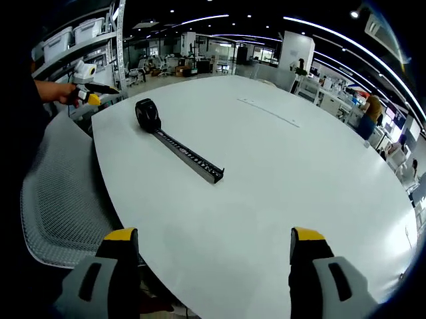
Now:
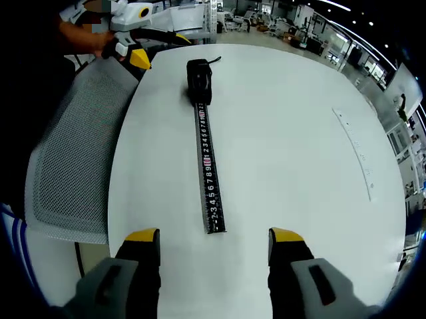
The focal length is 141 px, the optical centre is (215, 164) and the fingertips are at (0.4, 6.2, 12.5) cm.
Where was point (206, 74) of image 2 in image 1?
[154, 105]
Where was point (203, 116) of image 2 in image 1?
[164, 136]
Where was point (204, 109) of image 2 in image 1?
[161, 131]
